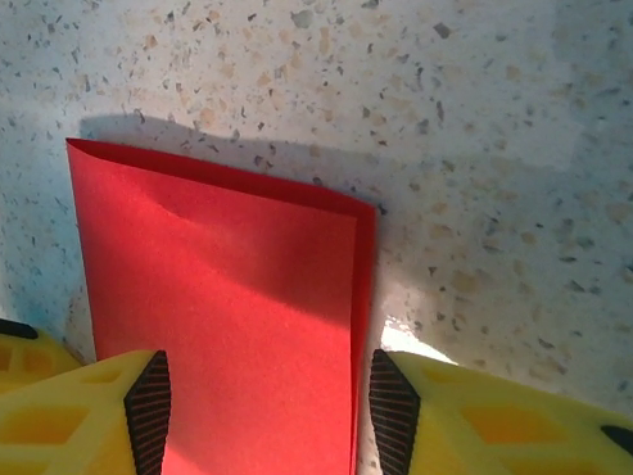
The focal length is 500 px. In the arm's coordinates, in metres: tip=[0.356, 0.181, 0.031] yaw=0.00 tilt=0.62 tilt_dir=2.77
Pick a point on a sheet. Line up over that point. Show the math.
Sheet: at (222, 301)
Going straight down, the gripper lands at: (321, 329)
Gap right in the picture ~ -0.026 m
Gap up in the picture ~ 0.000 m
Picture right, in the arm's axes = (cos(yaw), sin(yaw)) = (cos(0.00), sin(0.00)) = (1.000, 0.000)
Picture up, in the arm's axes = (-sin(yaw), cos(yaw)) = (0.000, 1.000)
Move = gap right * picture right + gap up * picture up = -0.026 * (1.000, 0.000) + 0.000 * (0.000, 1.000) = (-0.026, 0.000) m
New position = tip + move = (0.356, 0.181) + (-0.026, 0.000) = (0.330, 0.181) m
Length of the move = sqrt((-0.026)**2 + 0.000**2) = 0.026 m
Lined up to begin with (within 0.02 m)? 0.026 >= 0.02, so no
